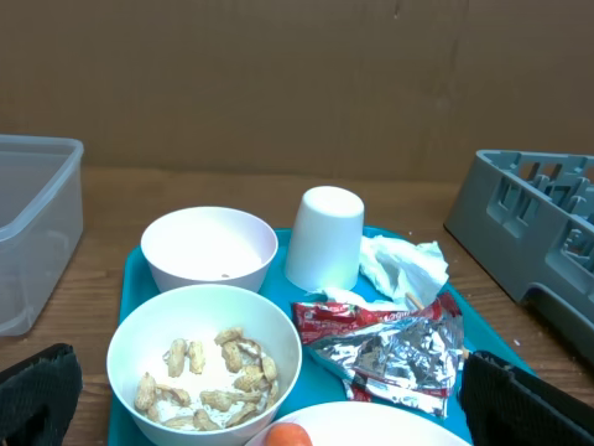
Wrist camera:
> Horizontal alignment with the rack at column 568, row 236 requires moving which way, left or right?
Should be right.
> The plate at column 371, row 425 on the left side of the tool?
no
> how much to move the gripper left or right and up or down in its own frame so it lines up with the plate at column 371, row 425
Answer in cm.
You'd move 6.2 centimetres to the right and 14.7 centimetres down.
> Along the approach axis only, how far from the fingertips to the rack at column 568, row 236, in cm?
24.8 centimetres.
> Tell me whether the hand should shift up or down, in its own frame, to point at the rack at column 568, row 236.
To aim directly at the rack at column 568, row 236, the end effector must shift, in its own frame, down.
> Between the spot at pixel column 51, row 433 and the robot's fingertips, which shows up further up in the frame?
In the frame, the robot's fingertips appear further up.
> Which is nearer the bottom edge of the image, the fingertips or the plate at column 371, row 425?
The plate at column 371, row 425 is nearer the bottom of the image than the fingertips.
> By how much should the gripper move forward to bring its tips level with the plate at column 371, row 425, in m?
About 0.096 metres, forward only.
